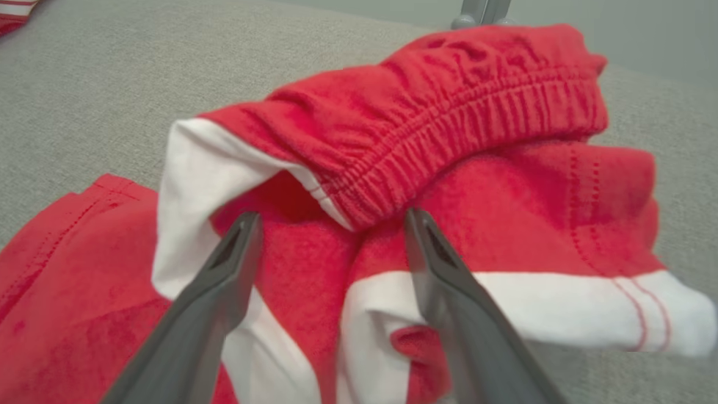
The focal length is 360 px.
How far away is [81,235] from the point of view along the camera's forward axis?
13.5cm

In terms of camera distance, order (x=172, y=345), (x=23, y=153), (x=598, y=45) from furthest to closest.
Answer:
1. (x=598, y=45)
2. (x=23, y=153)
3. (x=172, y=345)

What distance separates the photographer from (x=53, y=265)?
13.3 cm

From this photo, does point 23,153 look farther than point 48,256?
Yes

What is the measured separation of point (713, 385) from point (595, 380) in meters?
0.045

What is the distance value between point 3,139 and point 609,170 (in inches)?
12.50

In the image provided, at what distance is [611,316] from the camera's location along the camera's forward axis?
0.085m

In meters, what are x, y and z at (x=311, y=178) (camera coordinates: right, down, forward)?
(-0.013, -0.006, 0.098)

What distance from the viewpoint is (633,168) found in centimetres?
9.6

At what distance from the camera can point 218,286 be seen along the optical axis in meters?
0.078

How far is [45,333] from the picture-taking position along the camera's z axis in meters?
0.116

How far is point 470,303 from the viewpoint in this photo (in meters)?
0.077

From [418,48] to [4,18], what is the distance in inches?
16.17

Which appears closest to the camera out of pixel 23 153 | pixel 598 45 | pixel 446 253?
pixel 446 253

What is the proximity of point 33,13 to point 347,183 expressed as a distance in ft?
1.444

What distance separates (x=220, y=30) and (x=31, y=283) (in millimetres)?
249

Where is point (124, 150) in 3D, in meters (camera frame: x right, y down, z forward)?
(-0.142, -0.031, 0.203)

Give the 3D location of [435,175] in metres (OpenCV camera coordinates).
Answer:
(0.021, -0.007, 0.103)

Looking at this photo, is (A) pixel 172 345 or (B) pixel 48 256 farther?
(B) pixel 48 256

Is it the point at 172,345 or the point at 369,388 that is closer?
the point at 172,345

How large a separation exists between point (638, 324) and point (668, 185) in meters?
0.165

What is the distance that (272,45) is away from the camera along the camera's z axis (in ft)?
0.932

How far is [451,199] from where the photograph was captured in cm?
10.3
